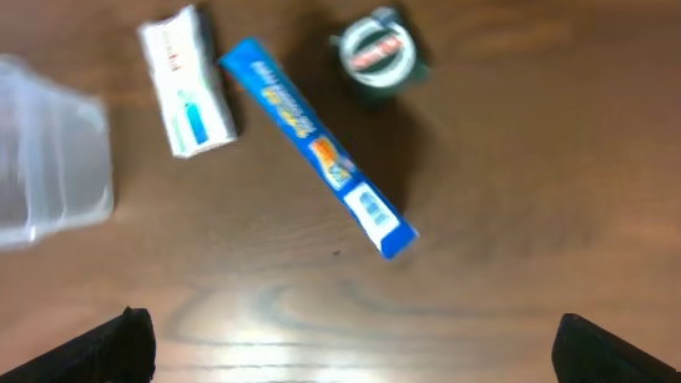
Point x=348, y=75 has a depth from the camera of 336 millimetres.
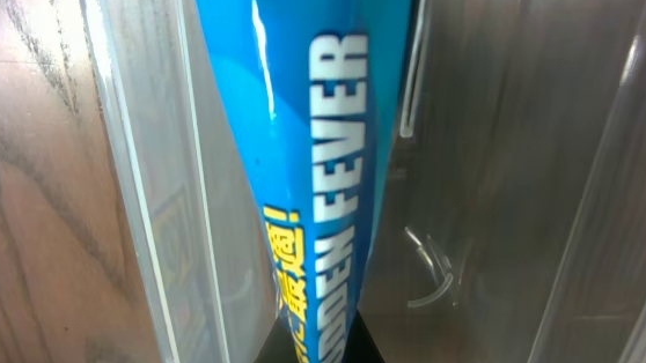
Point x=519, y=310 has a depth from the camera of 224 millimetres.
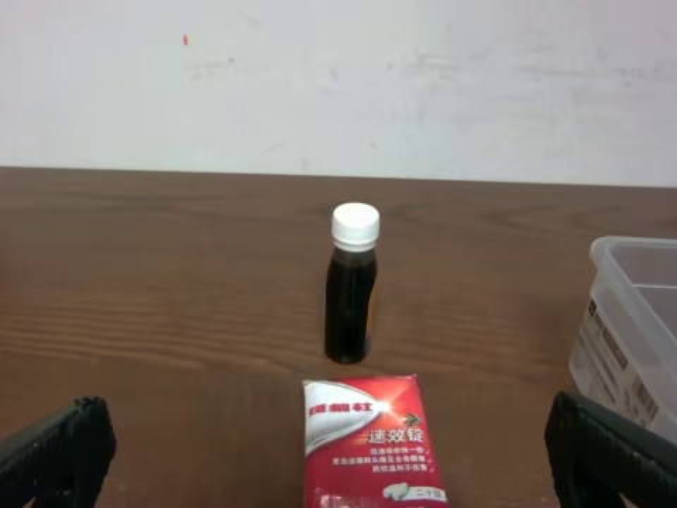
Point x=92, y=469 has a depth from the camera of 86 millimetres.
